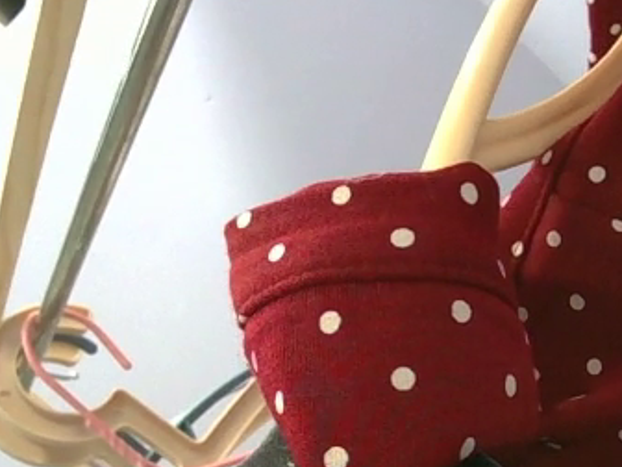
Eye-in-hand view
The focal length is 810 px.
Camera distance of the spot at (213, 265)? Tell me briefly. The spot at (213, 265) has a depth from the camera of 90.9 centimeters.
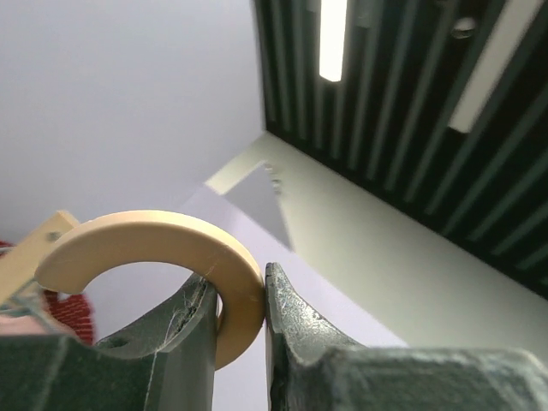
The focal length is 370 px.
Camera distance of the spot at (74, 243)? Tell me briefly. The spot at (74, 243) has a depth from the camera of 10.1 centimeters.
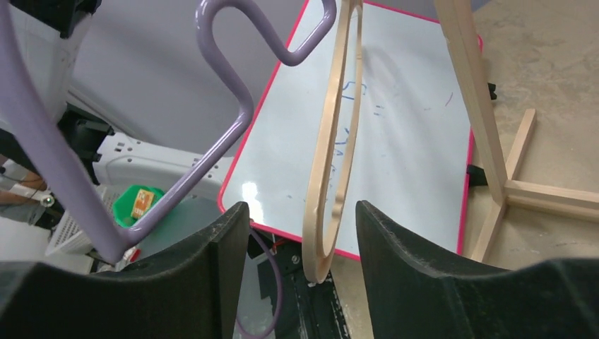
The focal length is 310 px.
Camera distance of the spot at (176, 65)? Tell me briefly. The spot at (176, 65) has a depth from the camera of 62.0 centimeters.
